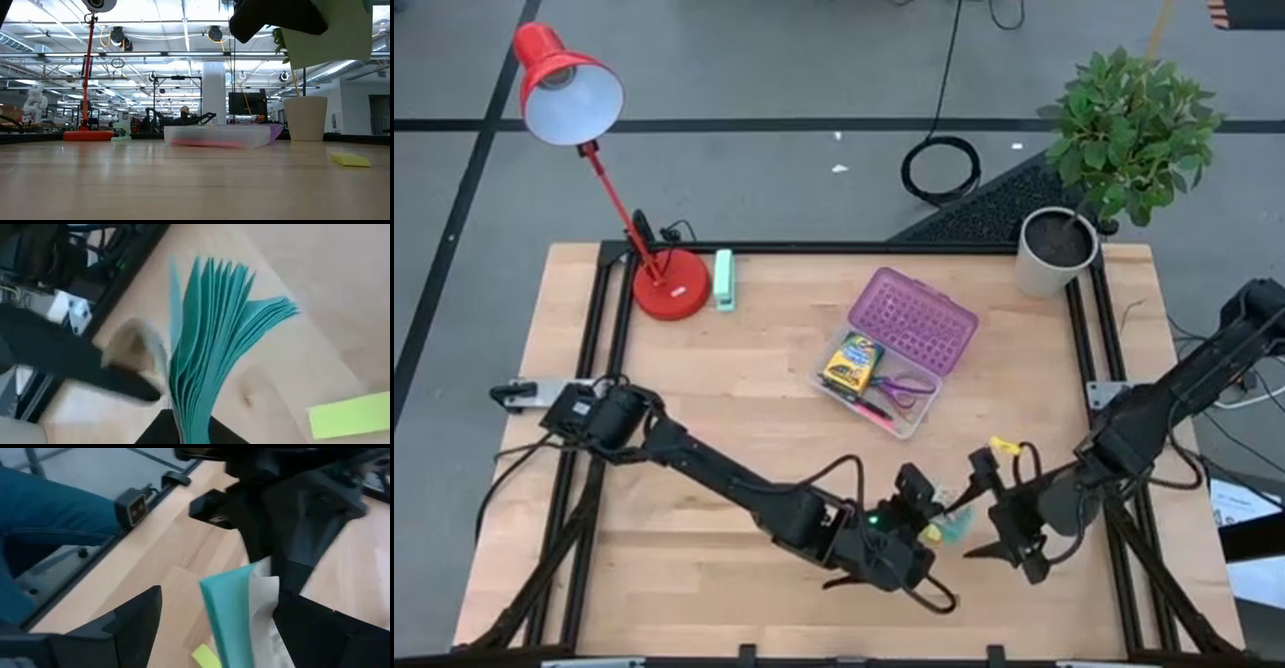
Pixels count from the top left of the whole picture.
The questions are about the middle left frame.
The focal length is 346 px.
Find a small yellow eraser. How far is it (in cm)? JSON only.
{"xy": [357, 415], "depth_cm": 19.3}
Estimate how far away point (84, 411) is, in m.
0.475
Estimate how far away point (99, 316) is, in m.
0.458
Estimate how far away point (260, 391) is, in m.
0.252
